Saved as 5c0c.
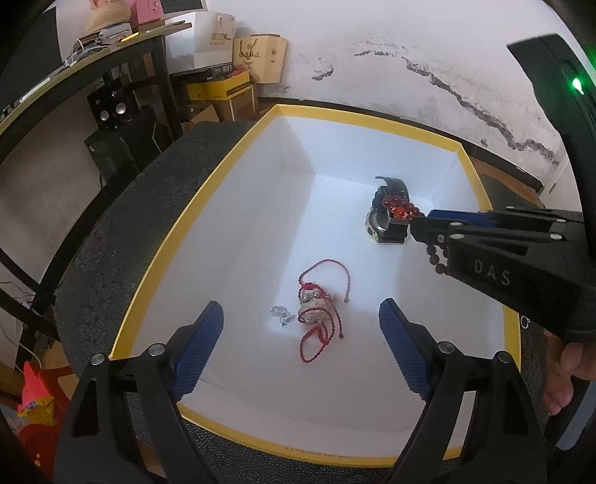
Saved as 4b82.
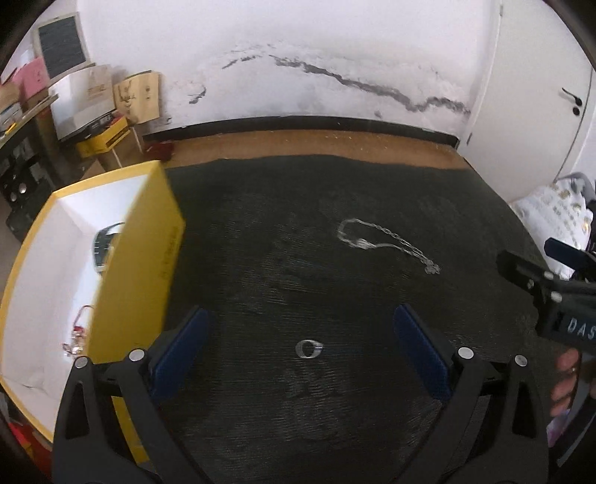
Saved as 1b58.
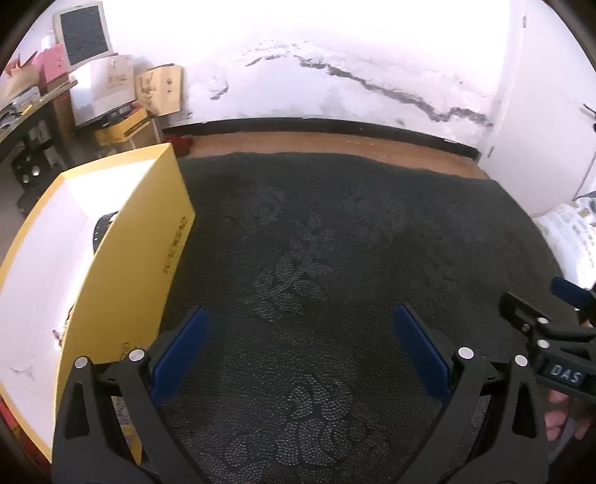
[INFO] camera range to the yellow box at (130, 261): 143 mm
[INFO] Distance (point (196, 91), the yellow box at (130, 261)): 1538 mm
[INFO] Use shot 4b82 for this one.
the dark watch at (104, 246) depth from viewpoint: 195 mm
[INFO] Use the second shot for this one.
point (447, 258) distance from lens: 271 mm
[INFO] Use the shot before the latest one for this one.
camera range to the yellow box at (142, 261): 180 mm
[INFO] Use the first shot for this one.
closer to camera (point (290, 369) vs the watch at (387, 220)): point (290, 369)
